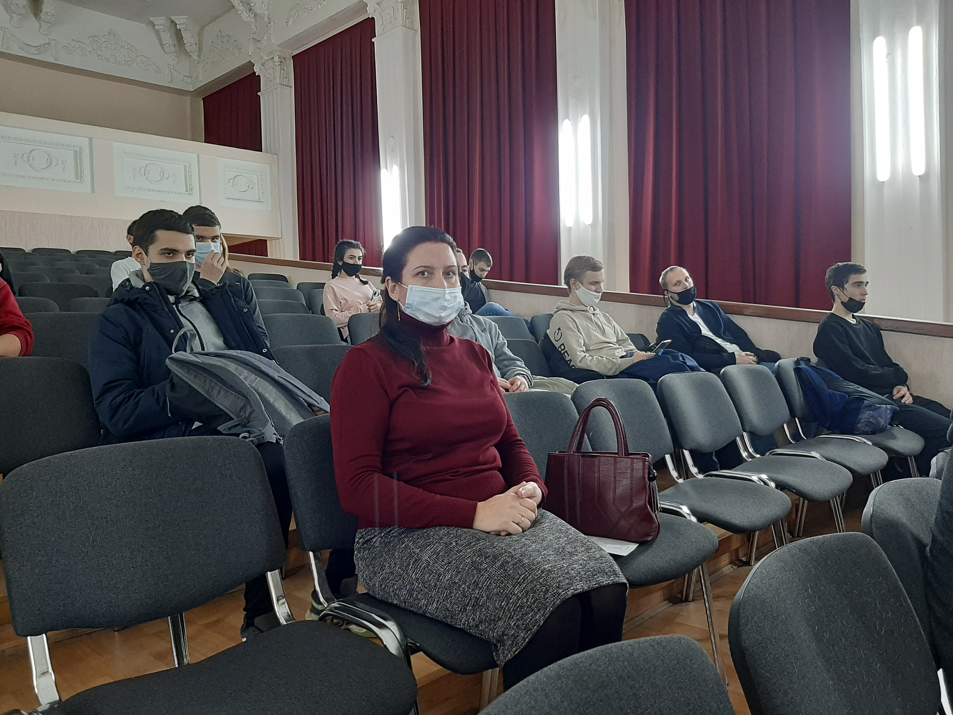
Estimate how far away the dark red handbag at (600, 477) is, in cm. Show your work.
Edge pixels: (600, 398), (600, 537)
Physical size ≈ 38.1 cm
Size in pixels = 537 − 398 = 139 px
Focal length ≈ 740 px
Distance from the camera = focal length × physical size ÷ size in pixels = 740 × 38.1 ÷ 139 = 202.8 cm
